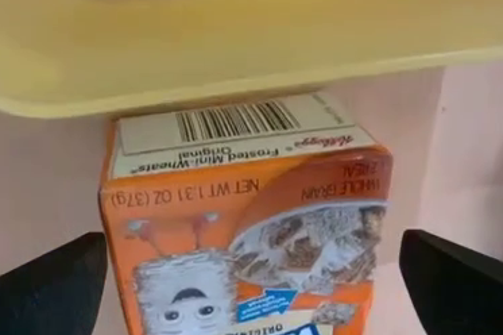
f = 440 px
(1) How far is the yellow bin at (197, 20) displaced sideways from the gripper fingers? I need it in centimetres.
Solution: left by 1.8cm
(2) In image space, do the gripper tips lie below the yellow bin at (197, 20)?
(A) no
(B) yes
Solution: B
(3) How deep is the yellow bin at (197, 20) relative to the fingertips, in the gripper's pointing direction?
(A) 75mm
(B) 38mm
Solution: B
